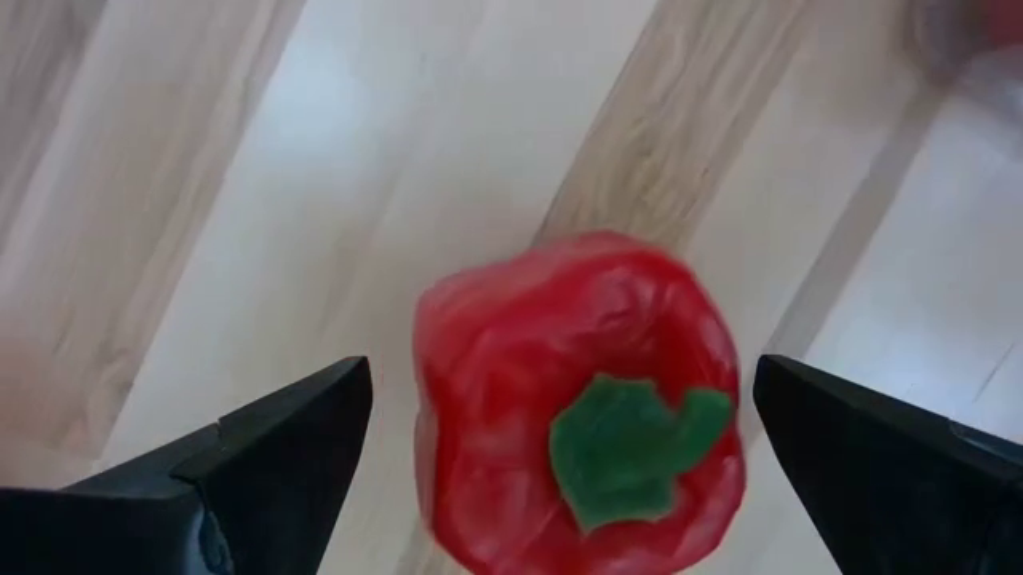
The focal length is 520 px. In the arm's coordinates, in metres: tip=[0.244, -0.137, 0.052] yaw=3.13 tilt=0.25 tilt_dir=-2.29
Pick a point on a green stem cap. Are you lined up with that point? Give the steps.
Green stem cap: pixel (627, 444)
Spot straight below the gripper: (564, 383)
Offset right in the image ~ 0.006 m
Offset up in the image ~ -0.006 m
Image right, in the arm's axes = (cos(yaw), sin(yaw)) = (cos(3.13), sin(3.13)) = (-1.000, 0.012)
Image up, in the arm's axes = (-sin(yaw), cos(yaw)) = (-0.012, -1.000)
Move = offset right * image right + offset up * image up = 0.006 * (-1.000, 0.012) + (-0.006) * (-0.012, -1.000) = (-0.006, 0.006) m
New position = tip + move = (0.244, -0.137) + (-0.006, 0.006) = (0.238, -0.131) m
Length of the move = sqrt((-0.006)**2 + 0.006**2) = 0.008 m
Lined up (within 0.02 m)? 0.008 < 0.02, so yes
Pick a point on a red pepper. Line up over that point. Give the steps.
Red pepper: pixel (587, 317)
Spot straight below the gripper: (564, 383)
Offset right in the image ~ 0.000 m
Offset up in the image ~ 0.017 m
Image right, in the arm's axes = (cos(yaw), sin(yaw)) = (cos(3.13), sin(3.13)) = (-1.000, 0.012)
Image up, in the arm's axes = (-sin(yaw), cos(yaw)) = (-0.012, -1.000)
Move = offset right * image right + offset up * image up = 0.000 * (-1.000, 0.012) + 0.017 * (-0.012, -1.000) = (0.000, -0.017) m
New position = tip + move = (0.244, -0.137) + (0.000, -0.017) = (0.244, -0.154) m
Length of the move = sqrt(0.000**2 + (-0.017)**2) = 0.017 m
Lined up already (within 0.02 m)? 0.017 < 0.02, so yes
